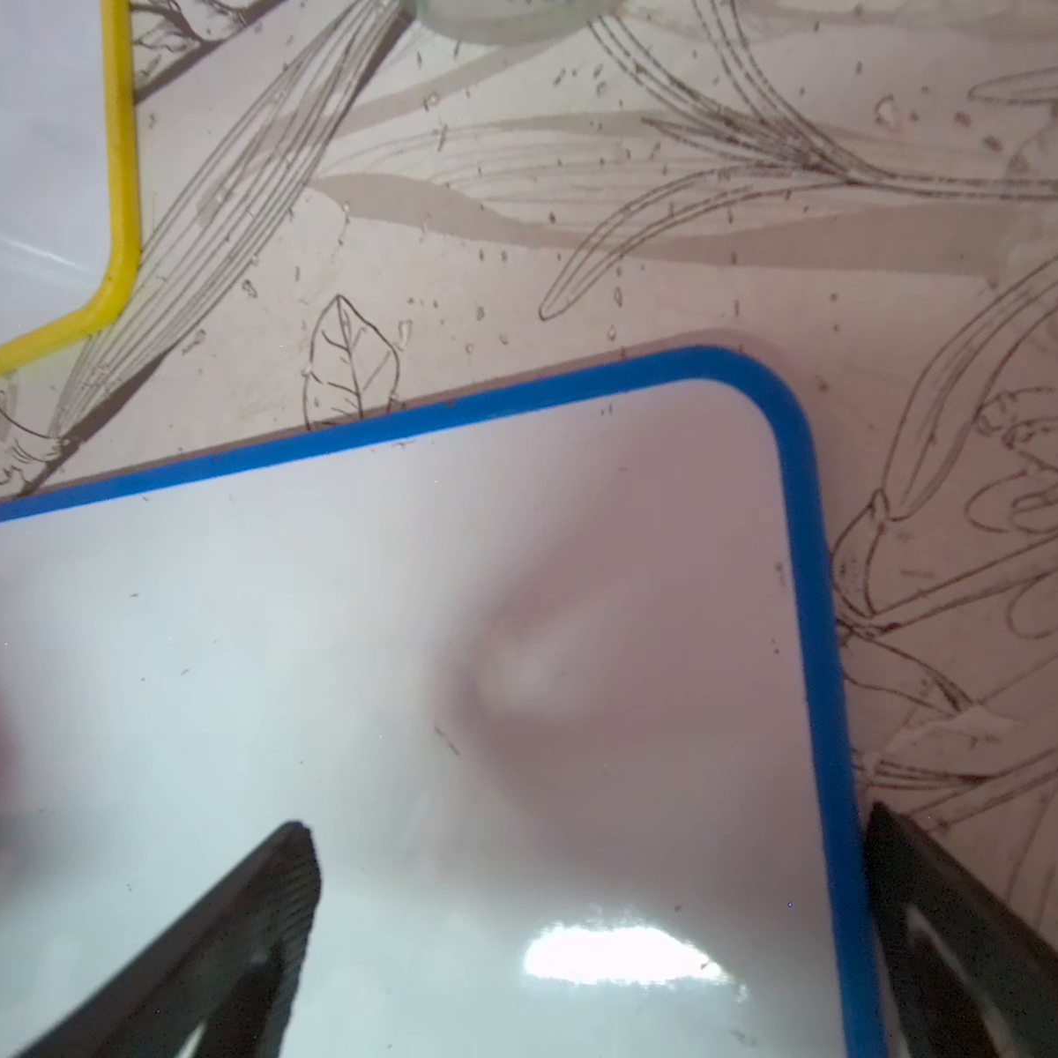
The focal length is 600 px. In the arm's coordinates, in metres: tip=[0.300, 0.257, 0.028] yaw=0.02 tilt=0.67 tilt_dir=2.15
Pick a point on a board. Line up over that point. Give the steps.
Board: at (459, 633)
Where the gripper would land: (632, 813)
Error right in the image ≈ -0.038 m
Error up in the image ≈ 0.031 m
Image right, in the arm's axes = (cos(yaw), sin(yaw)) = (cos(0.02), sin(0.02)) = (1.000, 0.020)
Image up, in the arm's axes = (-sin(yaw), cos(yaw)) = (-0.020, 1.000)
Move = error right × image right + error up × image up = -0.038 × (1.000, 0.020) + 0.031 × (-0.020, 1.000) = (-0.039, 0.030) m
Goal = tip + move = (0.300, 0.257) + (-0.039, 0.030) = (0.261, 0.287) m
Distance to move = √((-0.039)² + 0.030²) = 0.049 m
Already lined up (within 0.02 m)? 0.049 ≥ 0.02, so no
